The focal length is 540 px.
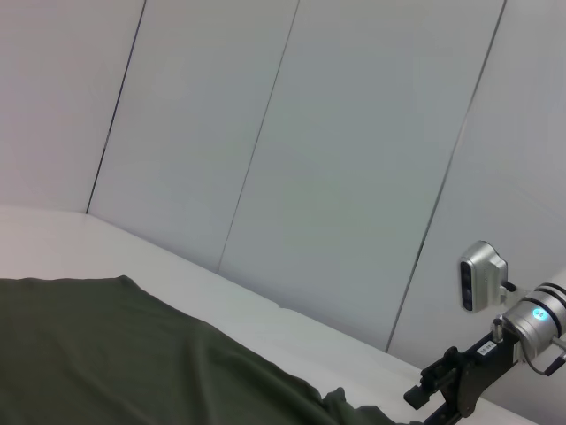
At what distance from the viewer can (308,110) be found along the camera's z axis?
3.331 feet

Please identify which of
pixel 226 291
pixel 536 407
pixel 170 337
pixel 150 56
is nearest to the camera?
pixel 170 337

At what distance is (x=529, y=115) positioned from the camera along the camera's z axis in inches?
33.36

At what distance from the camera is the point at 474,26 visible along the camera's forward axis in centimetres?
89.1

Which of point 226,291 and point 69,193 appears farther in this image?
point 69,193

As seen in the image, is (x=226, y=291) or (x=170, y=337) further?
(x=226, y=291)

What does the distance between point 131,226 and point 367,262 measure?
0.54m

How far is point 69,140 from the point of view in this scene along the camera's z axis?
114.1 centimetres

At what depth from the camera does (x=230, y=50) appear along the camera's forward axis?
1093mm

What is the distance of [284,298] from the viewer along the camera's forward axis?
3.349 feet

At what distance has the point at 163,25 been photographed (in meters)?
1.16

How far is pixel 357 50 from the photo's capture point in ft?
3.21

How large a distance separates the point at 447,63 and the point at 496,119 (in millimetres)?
125

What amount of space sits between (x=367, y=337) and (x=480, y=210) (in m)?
0.29

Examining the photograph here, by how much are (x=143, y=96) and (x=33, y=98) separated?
0.735ft

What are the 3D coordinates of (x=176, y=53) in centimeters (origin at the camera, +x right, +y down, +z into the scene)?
(-21.2, -34.4, 114.6)

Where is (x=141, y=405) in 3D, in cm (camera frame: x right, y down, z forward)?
(-12.0, 16.7, 47.9)

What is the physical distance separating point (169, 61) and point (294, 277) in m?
0.54

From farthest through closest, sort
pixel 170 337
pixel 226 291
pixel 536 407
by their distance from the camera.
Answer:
pixel 226 291 → pixel 536 407 → pixel 170 337

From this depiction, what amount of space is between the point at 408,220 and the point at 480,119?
0.20 m

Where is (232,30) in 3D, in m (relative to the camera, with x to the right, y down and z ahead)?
(-0.090, -0.374, 1.092)

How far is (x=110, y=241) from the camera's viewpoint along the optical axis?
1.06m
